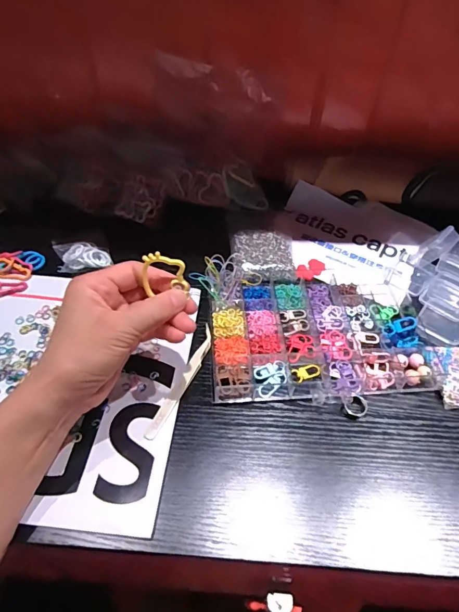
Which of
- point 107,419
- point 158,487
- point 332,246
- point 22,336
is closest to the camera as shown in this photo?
point 158,487

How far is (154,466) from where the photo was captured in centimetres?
32.4

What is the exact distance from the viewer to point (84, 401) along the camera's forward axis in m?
0.295

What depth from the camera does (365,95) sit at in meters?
0.500

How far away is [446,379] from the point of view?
0.369 meters

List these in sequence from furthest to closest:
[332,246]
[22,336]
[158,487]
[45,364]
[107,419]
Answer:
[332,246] → [22,336] → [107,419] → [158,487] → [45,364]

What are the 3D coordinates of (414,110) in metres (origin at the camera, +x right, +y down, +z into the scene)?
(0.230, -0.244, 0.503)

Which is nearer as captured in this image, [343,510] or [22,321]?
[343,510]

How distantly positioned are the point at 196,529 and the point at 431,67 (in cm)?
54.2

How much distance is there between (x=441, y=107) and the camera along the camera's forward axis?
0.499 m

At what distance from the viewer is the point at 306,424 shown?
353mm

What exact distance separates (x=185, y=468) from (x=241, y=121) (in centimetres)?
42.5

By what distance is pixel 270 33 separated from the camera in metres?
0.474

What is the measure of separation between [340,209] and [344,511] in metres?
0.367

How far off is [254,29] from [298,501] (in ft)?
1.639

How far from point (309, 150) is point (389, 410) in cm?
34.9

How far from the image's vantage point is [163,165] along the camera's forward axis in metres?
0.511

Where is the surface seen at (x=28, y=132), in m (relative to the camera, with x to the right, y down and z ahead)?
(-0.296, -0.255, 0.595)

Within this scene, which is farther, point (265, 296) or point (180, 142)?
point (180, 142)

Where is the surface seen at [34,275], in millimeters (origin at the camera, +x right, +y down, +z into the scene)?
(-222, -35, 459)

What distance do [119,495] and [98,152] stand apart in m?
0.408

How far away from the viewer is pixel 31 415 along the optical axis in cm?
26.8

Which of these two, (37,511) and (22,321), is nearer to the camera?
(37,511)
